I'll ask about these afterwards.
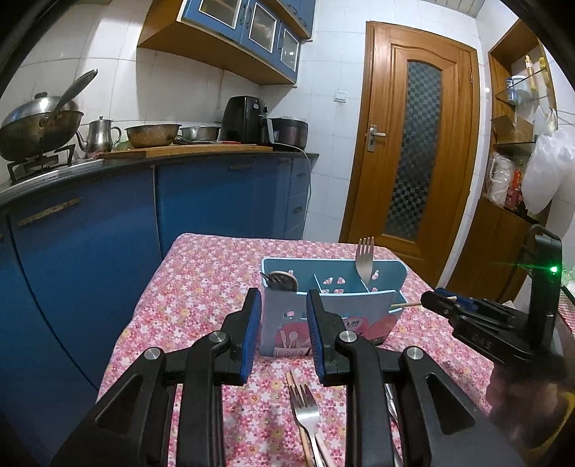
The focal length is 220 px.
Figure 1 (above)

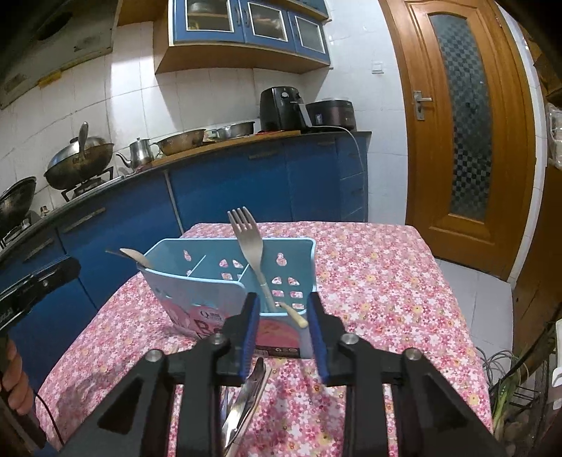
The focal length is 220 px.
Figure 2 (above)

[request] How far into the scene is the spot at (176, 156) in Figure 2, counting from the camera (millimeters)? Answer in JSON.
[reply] {"value_mm": 534}
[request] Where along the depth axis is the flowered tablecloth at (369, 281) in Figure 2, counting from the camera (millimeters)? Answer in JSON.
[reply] {"value_mm": 288}
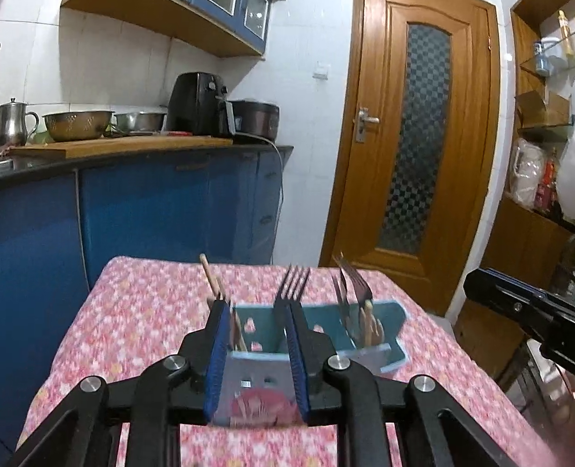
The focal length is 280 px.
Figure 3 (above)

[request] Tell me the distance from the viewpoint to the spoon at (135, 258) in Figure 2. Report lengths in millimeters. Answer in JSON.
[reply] {"value_mm": 182}
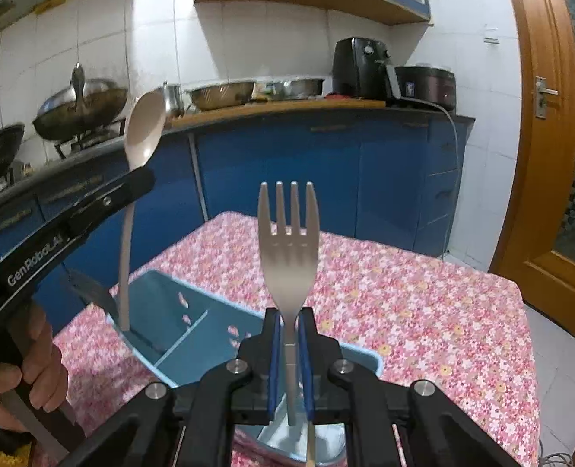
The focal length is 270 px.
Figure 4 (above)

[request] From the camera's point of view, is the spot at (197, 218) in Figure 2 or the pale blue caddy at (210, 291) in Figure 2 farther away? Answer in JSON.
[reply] {"value": "spot at (197, 218) in Figure 2"}
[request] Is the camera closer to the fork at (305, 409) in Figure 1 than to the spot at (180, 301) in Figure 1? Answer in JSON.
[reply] {"value": true}
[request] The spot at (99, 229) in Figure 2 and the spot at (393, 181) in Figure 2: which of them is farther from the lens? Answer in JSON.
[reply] {"value": "spot at (393, 181) in Figure 2"}
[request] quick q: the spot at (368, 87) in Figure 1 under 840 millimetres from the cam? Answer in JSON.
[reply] {"value": false}
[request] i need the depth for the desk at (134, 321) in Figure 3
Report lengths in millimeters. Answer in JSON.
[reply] {"value_mm": 323}
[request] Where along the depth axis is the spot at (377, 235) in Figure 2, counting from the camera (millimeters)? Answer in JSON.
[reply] {"value_mm": 402}
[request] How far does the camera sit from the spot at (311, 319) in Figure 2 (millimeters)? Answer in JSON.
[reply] {"value_mm": 100}
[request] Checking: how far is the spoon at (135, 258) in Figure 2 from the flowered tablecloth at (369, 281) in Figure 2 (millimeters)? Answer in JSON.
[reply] {"value_mm": 296}
